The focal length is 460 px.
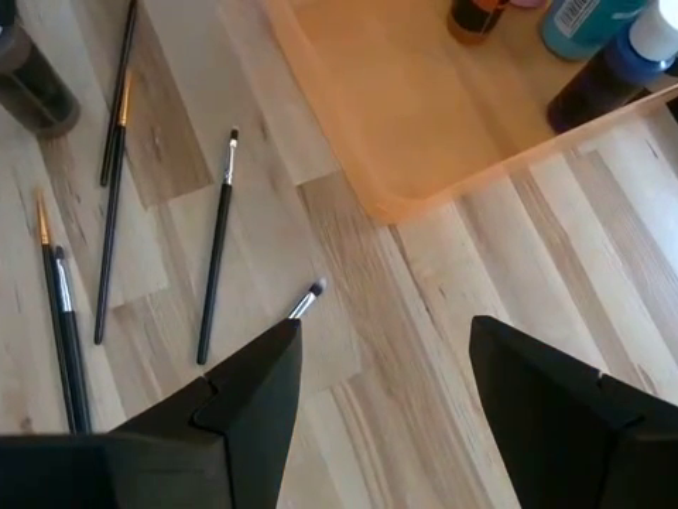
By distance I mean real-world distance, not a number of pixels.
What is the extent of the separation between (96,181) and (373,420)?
213 millimetres

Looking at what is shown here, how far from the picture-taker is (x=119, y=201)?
27.1 cm

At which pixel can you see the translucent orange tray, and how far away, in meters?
(413, 115), 0.303 meters

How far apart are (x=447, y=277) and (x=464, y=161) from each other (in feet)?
0.260

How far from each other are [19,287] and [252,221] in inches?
5.21

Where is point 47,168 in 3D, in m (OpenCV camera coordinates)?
(-0.172, -0.050, 0.272)

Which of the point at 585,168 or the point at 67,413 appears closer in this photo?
the point at 67,413

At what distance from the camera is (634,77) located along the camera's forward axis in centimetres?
24.2

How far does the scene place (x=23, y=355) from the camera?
0.247m

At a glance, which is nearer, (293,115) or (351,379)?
(351,379)

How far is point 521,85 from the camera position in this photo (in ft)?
1.037

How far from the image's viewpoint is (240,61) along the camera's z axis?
0.986 ft

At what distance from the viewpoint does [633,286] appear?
0.289 metres

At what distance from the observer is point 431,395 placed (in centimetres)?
26.1

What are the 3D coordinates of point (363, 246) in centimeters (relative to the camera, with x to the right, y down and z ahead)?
(1.5, -0.5, 27.9)

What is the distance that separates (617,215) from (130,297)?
1.019ft

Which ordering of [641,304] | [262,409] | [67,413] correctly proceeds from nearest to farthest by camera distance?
[262,409] < [67,413] < [641,304]

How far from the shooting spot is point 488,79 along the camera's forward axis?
1.032 ft
